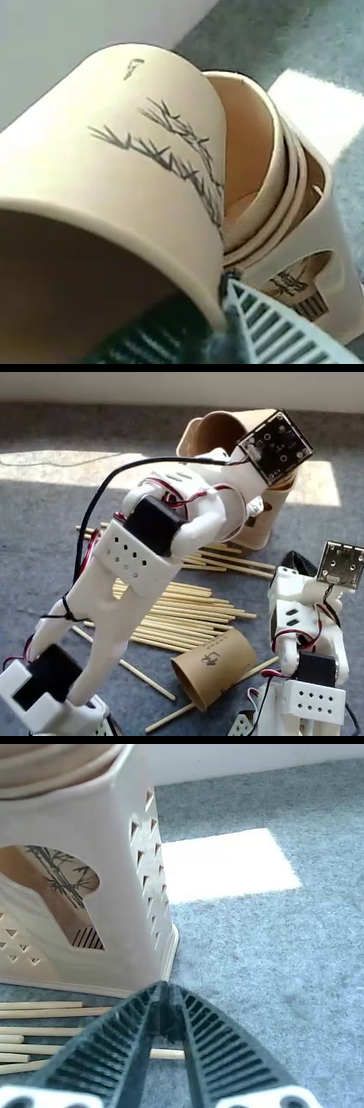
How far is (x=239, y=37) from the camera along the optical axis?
48.5 centimetres

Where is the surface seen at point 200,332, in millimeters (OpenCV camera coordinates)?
(4, 33, 117)

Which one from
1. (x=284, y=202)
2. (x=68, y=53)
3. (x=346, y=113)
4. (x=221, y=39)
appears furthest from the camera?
(x=221, y=39)

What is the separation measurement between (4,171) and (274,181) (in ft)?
0.322

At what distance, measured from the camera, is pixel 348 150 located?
379mm

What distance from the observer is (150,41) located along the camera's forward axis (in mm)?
493

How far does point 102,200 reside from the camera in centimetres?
10.2

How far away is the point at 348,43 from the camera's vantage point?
1.410ft

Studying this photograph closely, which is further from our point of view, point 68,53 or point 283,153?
point 68,53

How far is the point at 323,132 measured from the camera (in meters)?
0.396

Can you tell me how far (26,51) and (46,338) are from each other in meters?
0.315

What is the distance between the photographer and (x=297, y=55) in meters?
0.446

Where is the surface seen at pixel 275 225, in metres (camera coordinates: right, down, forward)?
(0.033, 0.015, 0.186)

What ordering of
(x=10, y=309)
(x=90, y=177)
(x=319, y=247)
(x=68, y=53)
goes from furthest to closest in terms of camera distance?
(x=68, y=53) → (x=319, y=247) → (x=10, y=309) → (x=90, y=177)

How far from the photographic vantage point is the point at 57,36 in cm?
43.0

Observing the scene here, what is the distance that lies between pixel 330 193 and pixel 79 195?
0.380 ft

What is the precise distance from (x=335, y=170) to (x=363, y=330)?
0.116 m

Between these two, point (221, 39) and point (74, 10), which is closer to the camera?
point (74, 10)

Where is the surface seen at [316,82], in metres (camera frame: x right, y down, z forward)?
(0.107, -0.079, 0.423)

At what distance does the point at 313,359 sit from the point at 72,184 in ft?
0.181

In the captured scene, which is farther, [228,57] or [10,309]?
[228,57]

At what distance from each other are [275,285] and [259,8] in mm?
337

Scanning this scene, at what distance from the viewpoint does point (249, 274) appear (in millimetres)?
193
